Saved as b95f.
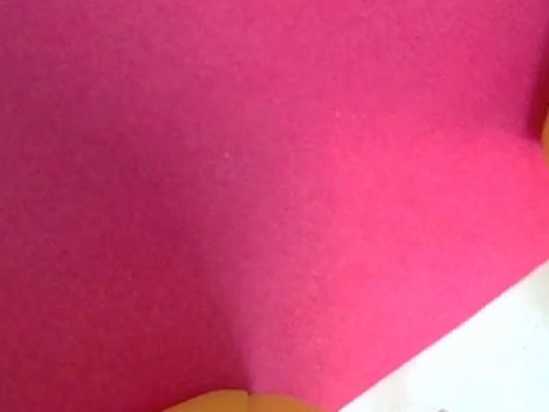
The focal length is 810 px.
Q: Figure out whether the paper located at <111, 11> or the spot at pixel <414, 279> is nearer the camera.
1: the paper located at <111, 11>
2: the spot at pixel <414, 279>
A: 1: the paper located at <111, 11>
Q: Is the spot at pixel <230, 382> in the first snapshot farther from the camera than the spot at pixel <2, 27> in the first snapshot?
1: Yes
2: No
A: 1: Yes
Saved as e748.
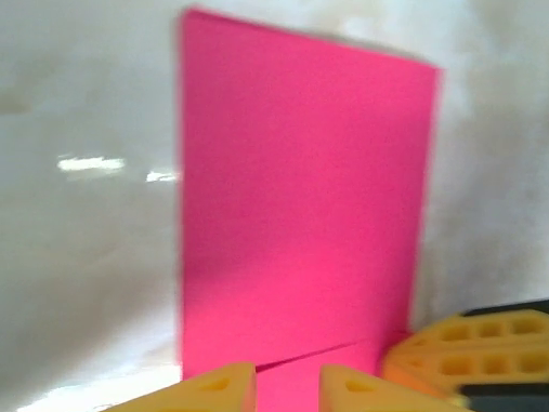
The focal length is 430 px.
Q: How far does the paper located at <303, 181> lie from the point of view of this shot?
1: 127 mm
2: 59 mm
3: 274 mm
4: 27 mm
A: 1: 127 mm
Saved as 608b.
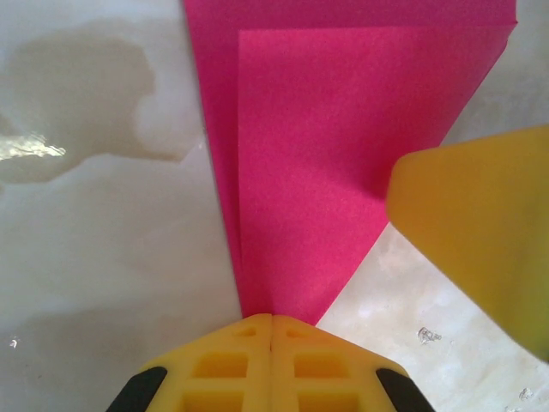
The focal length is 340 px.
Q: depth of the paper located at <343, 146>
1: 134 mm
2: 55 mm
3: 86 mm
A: 3: 86 mm
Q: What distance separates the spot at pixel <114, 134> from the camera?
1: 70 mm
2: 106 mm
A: 1: 70 mm
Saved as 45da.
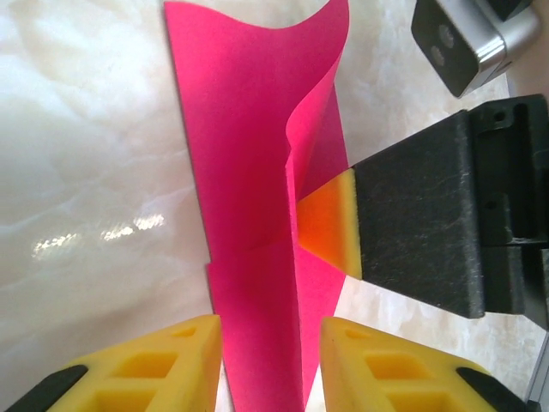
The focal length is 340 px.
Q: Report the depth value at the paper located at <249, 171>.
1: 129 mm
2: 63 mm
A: 1: 129 mm
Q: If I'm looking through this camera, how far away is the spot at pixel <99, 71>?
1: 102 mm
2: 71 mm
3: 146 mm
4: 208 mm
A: 1: 102 mm
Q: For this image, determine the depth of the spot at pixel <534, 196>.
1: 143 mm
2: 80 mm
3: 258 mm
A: 2: 80 mm
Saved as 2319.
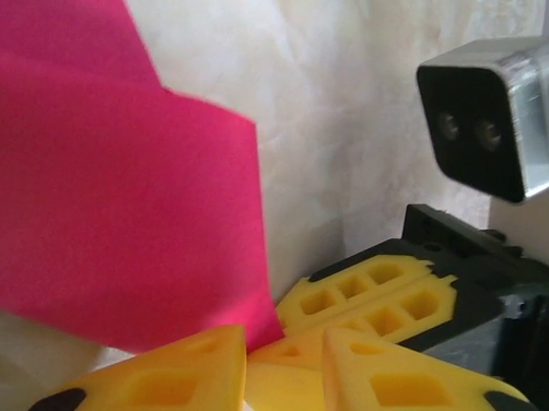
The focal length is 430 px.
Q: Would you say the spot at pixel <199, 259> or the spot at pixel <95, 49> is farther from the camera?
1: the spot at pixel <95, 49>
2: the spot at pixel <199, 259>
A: 2: the spot at pixel <199, 259>
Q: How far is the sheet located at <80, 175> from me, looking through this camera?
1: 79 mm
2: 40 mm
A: 1: 79 mm
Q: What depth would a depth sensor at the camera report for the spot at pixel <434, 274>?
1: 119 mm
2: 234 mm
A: 1: 119 mm
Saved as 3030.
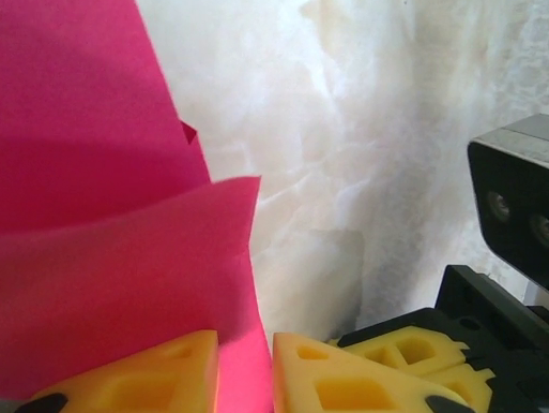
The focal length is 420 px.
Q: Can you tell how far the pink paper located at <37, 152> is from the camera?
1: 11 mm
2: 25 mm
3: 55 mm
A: 3: 55 mm
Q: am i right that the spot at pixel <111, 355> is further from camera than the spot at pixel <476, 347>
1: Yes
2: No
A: 2: No
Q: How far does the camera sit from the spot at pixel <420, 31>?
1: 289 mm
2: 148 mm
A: 2: 148 mm
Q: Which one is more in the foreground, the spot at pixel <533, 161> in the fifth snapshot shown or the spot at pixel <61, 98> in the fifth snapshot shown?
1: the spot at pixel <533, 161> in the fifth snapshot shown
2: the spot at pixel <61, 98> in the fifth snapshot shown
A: 2: the spot at pixel <61, 98> in the fifth snapshot shown
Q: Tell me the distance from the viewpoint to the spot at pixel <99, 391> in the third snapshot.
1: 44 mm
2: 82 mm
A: 2: 82 mm
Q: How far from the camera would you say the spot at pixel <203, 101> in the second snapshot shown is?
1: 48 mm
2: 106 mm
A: 2: 106 mm
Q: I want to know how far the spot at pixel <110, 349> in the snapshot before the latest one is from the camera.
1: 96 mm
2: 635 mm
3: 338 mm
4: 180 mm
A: 1: 96 mm
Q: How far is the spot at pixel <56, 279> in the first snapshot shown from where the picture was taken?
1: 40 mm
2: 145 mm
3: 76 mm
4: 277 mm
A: 3: 76 mm
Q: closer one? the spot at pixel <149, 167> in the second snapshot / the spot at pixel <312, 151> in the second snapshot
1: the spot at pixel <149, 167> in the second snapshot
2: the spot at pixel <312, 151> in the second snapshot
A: 1: the spot at pixel <149, 167> in the second snapshot
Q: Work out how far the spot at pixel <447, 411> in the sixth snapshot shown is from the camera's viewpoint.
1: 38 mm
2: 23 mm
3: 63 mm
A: 3: 63 mm
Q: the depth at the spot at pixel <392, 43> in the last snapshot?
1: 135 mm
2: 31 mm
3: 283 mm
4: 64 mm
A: 1: 135 mm
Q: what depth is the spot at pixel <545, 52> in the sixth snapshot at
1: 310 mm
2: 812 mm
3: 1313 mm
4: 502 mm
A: 1: 310 mm
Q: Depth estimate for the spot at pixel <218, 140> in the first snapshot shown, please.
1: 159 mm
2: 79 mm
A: 2: 79 mm
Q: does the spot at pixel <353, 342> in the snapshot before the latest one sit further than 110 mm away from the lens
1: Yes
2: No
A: 2: No
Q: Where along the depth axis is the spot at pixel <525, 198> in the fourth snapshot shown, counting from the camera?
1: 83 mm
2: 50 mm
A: 1: 83 mm
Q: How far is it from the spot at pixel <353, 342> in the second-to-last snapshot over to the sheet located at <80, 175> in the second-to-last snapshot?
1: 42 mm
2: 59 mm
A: 2: 59 mm
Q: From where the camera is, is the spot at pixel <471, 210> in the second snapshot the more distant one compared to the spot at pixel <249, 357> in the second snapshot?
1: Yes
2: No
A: 1: Yes
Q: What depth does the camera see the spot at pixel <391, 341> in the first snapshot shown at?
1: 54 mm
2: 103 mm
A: 2: 103 mm
